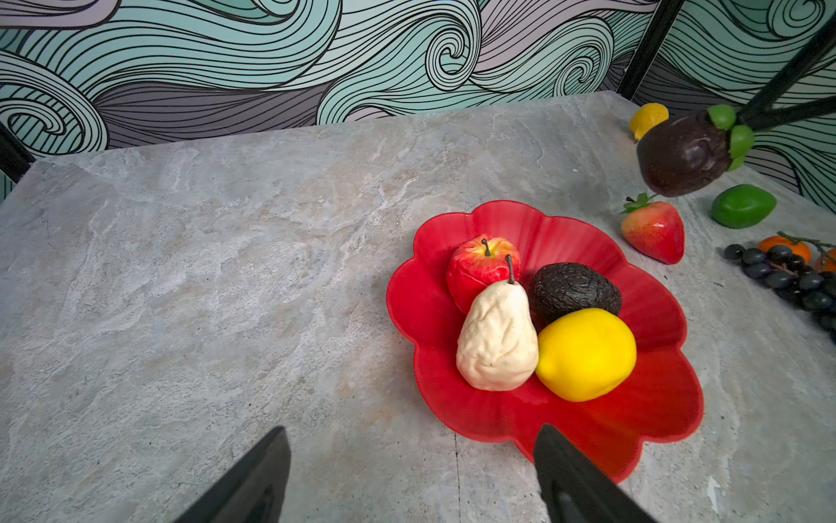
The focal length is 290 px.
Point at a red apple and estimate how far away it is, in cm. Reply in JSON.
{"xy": [477, 267], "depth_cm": 25.6}
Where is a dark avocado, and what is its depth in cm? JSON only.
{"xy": [567, 287], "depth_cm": 26.4}
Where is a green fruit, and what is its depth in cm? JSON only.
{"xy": [744, 204], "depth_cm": 38.2}
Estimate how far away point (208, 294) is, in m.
0.308
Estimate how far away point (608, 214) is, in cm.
41.6
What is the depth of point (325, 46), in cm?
49.7
